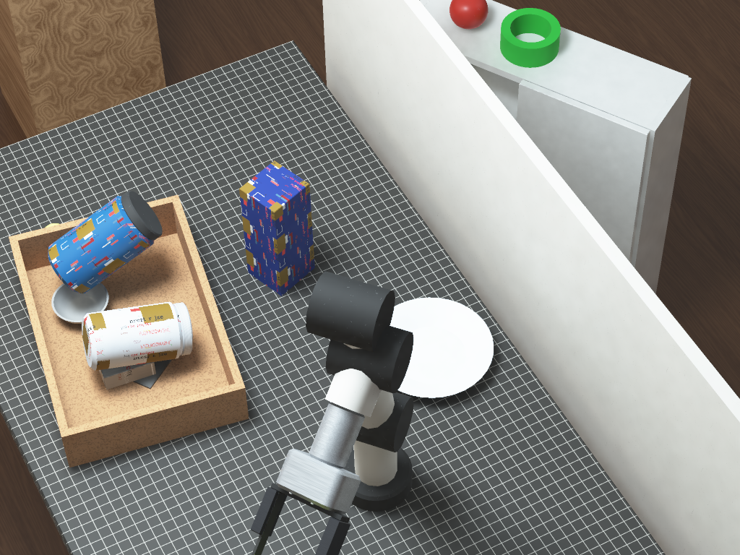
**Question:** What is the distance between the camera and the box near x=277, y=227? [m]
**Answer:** approx. 2.64 m

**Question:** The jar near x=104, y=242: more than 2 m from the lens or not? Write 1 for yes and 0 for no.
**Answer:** 1

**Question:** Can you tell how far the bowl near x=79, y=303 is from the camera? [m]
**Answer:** approx. 2.75 m

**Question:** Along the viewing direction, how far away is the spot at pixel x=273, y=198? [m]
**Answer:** approx. 2.63 m

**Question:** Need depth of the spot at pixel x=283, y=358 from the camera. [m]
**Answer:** approx. 2.69 m

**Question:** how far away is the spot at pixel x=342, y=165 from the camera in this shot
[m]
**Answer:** approx. 2.93 m

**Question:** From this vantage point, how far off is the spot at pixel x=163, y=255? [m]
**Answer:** approx. 2.81 m

